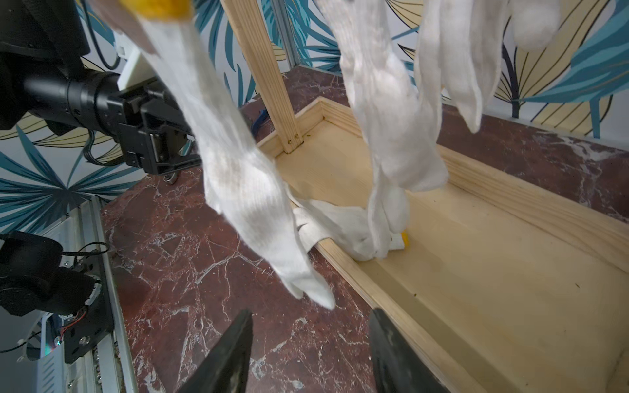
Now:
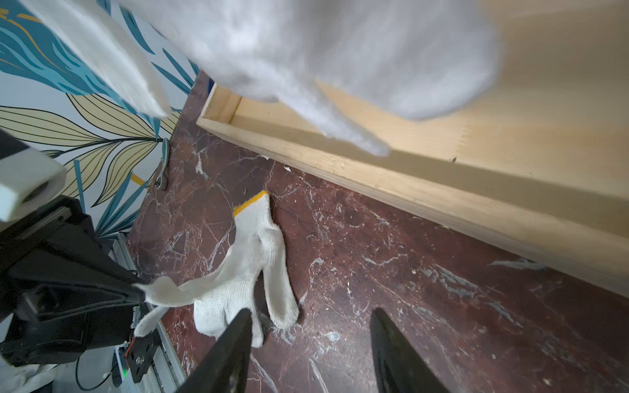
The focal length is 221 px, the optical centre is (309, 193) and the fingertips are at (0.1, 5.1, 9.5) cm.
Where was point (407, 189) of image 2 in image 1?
[388, 306]
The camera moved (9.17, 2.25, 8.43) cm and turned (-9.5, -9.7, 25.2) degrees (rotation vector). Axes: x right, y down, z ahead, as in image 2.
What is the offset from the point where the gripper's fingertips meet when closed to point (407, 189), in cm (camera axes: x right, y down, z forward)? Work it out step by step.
Same point in image 1: (388, 306)
Lens distortion: small, but non-square pixels can throw off triangulation
Estimated depth ≈ 14.7 cm
Right of the camera = (x − centre x) × depth ÷ focal length = (407 − 309) × 14.7 ÷ 221 = 6.5 cm
Down from the camera = (y − centre y) × depth ÷ focal length = (189 − 193) × 14.7 ÷ 221 = -0.3 cm
Offset = (right, down, depth) − fingertips = (6.5, -0.3, 14.7) − (0.1, 5.1, 9.5) = (6.4, -5.4, 5.2) cm
Is that point where the fingertips would close? no
